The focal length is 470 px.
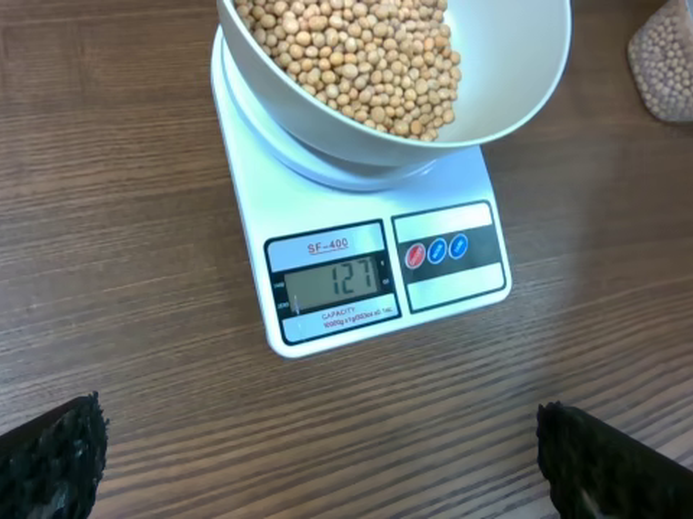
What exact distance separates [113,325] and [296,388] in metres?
0.098

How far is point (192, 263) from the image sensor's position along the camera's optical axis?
0.804 feet

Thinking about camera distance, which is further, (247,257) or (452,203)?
(452,203)

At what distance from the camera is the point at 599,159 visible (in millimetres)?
353

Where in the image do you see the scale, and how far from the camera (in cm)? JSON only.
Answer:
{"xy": [374, 274], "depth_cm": 25.7}

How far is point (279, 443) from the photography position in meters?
0.241

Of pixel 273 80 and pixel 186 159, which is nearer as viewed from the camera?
pixel 273 80

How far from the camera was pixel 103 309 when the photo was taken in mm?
227

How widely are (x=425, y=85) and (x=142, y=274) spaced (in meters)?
0.177

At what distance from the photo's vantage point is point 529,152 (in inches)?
13.10

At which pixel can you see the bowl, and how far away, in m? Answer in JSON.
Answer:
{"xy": [514, 100], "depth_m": 0.222}

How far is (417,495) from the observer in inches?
10.19

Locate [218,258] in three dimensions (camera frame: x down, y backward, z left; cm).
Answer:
(0.0, -25.0, 6.9)

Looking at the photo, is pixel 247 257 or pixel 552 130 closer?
pixel 247 257

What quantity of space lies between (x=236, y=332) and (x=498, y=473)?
17.5 centimetres

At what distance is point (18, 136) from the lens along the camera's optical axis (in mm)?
230

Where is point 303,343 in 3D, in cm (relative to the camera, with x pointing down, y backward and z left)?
(4.3, -24.0, 2.2)

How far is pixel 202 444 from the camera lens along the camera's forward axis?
229 millimetres

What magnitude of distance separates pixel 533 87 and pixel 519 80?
16 millimetres
